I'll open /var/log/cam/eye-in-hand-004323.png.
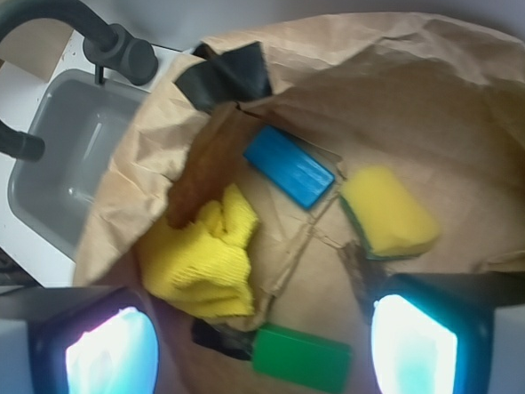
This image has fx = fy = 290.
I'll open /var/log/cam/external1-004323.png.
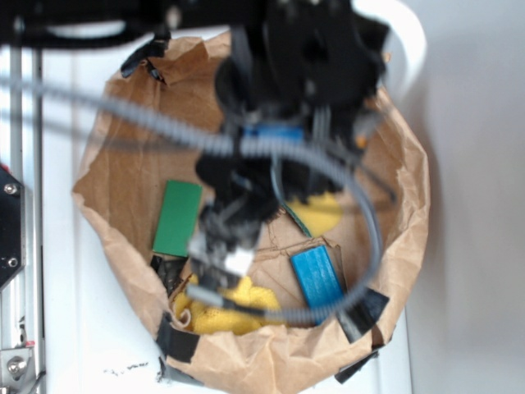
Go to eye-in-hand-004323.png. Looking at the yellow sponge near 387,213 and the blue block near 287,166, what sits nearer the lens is the yellow sponge.
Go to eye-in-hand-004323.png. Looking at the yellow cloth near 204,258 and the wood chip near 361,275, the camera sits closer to the yellow cloth.
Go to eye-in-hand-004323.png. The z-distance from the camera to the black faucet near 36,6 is 17.6 cm.
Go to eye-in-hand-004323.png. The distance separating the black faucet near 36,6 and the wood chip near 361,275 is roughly 28.2 cm.
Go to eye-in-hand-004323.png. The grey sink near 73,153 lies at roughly 36.5 cm from the camera.
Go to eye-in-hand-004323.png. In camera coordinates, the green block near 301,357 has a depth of 18.6 cm.
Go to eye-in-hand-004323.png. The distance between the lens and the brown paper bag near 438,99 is 16.2 cm.
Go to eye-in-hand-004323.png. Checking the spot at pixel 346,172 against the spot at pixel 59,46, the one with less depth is the spot at pixel 346,172.
